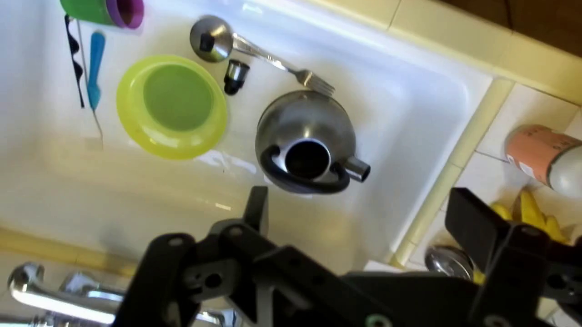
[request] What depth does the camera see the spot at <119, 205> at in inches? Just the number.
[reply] 26.2
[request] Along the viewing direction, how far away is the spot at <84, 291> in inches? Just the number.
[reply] 15.4
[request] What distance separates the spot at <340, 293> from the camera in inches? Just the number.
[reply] 3.1
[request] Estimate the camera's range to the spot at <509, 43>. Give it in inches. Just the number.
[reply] 17.2
